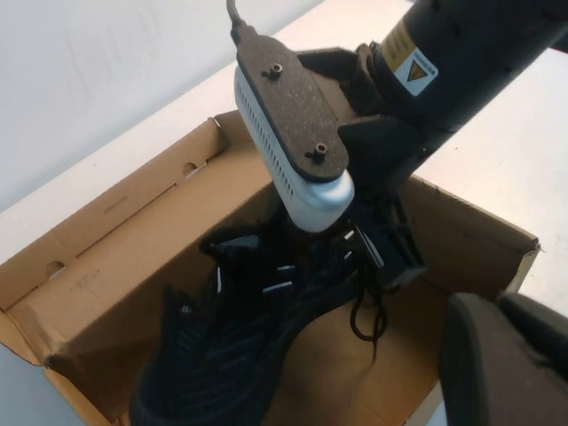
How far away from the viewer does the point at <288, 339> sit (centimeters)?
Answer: about 34.1 cm
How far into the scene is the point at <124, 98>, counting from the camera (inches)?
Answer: about 28.7 in
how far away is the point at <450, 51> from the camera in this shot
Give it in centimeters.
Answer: about 22.3 cm
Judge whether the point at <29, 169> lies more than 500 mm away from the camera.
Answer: yes
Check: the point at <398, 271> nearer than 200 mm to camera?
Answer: no
